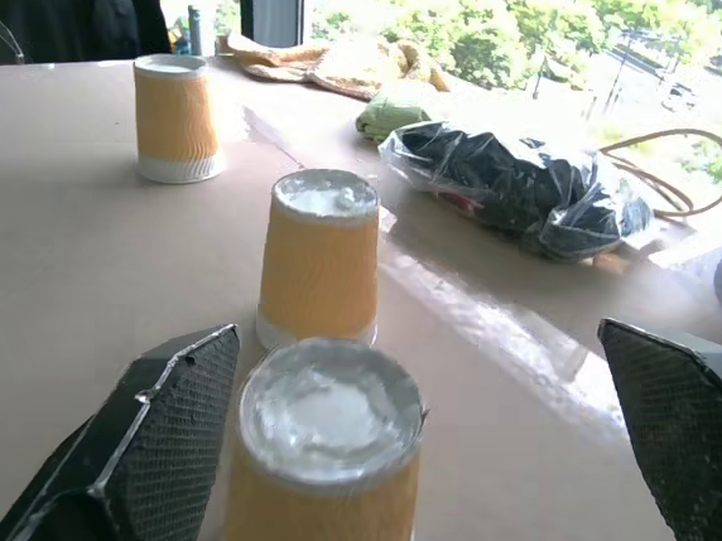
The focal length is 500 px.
Input: Find the distance between the spot at pixel (13, 238) and the camera.
(A) 56.4 centimeters
(B) 31.6 centimeters
Output: B
Input: Next: the spot at pixel (130, 338) or the spot at pixel (142, 255), which is closer to the camera?
(A) the spot at pixel (130, 338)
(B) the spot at pixel (142, 255)
Output: A
Input: How far away from the viewer does the spot at pixel (160, 172) sit?
(A) 11.0 centimeters
(B) 40.7 centimeters
(C) 21.1 centimeters
(D) 78.4 centimeters
Output: B
Input: Depth of the spot at pixel (142, 361) from the viewer?
(A) 7.6 centimeters
(B) 3.9 centimeters
Output: A
Input: Camera-to-spot at pixel (446, 231) range?
(A) 10.1 centimeters
(B) 39.3 centimeters
(C) 19.9 centimeters
Output: B
